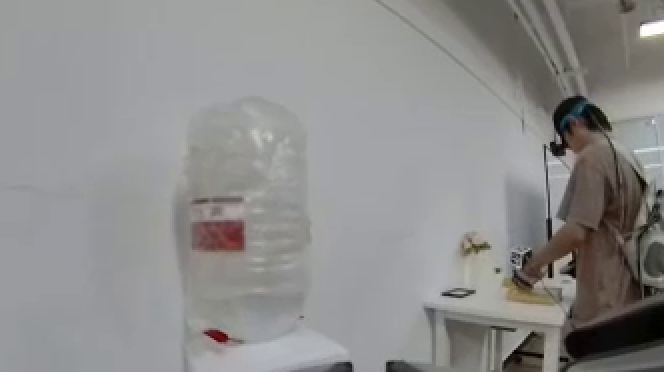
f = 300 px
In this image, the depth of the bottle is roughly 52.1 cm.
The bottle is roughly 23.4 cm across.
